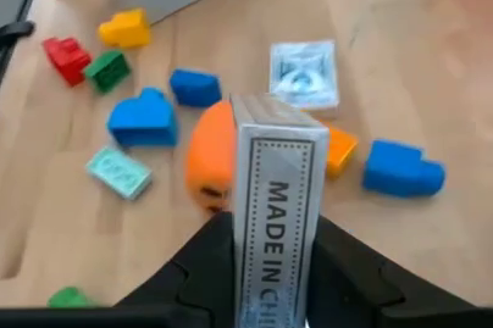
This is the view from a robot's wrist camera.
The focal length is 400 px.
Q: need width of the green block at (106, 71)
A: 0.046 metres
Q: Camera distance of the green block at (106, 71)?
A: 0.445 metres
